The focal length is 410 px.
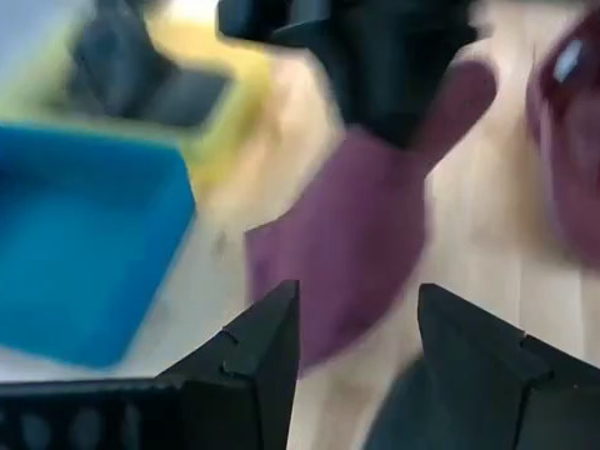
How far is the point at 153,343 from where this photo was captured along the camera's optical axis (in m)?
0.327

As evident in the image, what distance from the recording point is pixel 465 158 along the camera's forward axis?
39.6 cm

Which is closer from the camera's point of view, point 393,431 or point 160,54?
point 393,431

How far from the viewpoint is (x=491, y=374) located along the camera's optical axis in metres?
0.067

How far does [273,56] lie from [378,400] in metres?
0.426

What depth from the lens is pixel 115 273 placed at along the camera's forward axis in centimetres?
36.7

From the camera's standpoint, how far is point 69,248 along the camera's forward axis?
15.30 inches

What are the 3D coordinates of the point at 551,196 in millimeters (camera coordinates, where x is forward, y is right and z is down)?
(329, 214, -24)

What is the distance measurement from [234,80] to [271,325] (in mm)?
411

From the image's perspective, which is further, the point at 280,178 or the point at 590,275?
the point at 280,178

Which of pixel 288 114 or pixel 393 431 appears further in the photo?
pixel 288 114

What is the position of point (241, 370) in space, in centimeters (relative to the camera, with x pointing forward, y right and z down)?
(6.1, -0.9, 2.2)

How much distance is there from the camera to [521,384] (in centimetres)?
5.8

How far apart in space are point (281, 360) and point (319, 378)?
237 mm

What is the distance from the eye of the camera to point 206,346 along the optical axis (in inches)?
2.72

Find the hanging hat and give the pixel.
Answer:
(349,238)

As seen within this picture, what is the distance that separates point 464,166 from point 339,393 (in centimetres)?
24.5

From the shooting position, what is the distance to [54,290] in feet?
1.199
